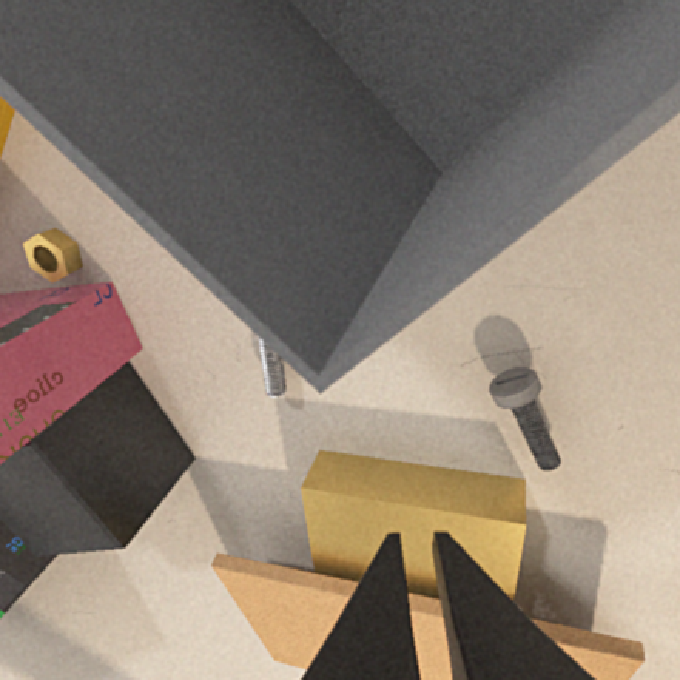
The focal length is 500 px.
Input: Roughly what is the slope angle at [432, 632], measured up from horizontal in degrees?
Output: 11°
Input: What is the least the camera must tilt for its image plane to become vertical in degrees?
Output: 56°
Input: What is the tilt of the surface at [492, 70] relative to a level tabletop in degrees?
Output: 0°
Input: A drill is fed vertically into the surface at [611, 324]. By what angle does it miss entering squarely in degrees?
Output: 0°
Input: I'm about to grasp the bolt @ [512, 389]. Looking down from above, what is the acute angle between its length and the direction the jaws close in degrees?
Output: 60°
